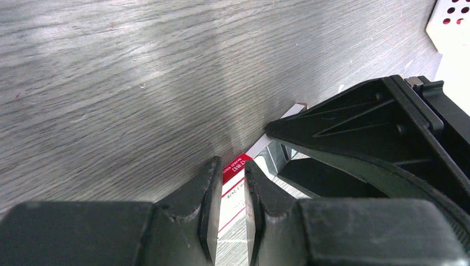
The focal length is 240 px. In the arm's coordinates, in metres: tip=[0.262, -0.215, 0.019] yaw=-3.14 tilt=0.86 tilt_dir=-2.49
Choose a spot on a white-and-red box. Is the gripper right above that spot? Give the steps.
White-and-red box: pixel (266, 152)
Spot straight below the gripper: (223, 158)
Offset right in the picture ≈ 0.032 m
Offset up in the picture ≈ -0.003 m
Picture right, in the arm's axes = (cos(yaw), sin(yaw)) = (cos(-3.14), sin(-3.14)) = (-1.000, -0.002)
Picture up, in the arm's axes = (-sin(yaw), cos(yaw)) = (0.002, -1.000)
Move = offset right × picture right + offset up × picture up = 0.032 × (-1.000, -0.002) + (-0.003) × (0.002, -1.000) = (-0.032, 0.003) m
New position = tip + move = (0.262, -0.215) + (-0.032, 0.003) = (0.230, -0.212) m
Length of the move = √((-0.032)² + 0.003²) = 0.032 m
Lined up (within 0.02 m)? 0.032 ≥ 0.02, so no
